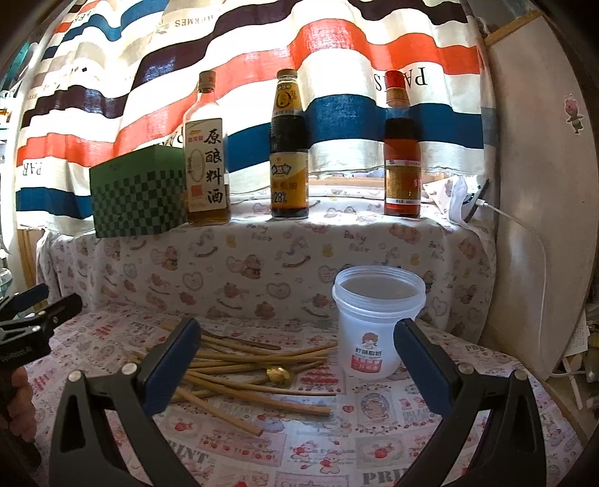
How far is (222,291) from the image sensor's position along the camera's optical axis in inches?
13.03

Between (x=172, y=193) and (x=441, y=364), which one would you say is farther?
(x=172, y=193)

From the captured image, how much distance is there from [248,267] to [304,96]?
0.890 ft

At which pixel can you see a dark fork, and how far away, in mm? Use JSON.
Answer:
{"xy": [262, 345], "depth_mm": 280}

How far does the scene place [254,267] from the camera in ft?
1.044

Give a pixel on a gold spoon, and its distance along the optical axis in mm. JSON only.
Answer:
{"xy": [278, 375], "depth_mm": 216}

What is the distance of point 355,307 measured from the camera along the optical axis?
7.66 inches

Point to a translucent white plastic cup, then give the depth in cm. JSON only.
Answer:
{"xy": [376, 322], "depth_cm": 18.6}

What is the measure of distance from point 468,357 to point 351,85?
39.6 cm

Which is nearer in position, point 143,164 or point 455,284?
point 143,164

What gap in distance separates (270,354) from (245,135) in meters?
0.324

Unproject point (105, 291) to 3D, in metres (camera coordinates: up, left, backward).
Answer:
(-0.080, 0.401, -0.347)

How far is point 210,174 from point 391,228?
10.61 inches

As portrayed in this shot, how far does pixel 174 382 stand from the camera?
0.071 m

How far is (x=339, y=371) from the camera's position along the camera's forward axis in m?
0.232

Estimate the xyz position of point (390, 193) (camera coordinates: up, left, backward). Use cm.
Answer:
(9.3, -14.5, -33.2)

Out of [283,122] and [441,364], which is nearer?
[441,364]

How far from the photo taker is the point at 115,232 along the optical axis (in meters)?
0.295

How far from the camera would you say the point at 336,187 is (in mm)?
415

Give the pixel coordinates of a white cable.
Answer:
(544, 265)

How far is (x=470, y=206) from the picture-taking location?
0.969 feet
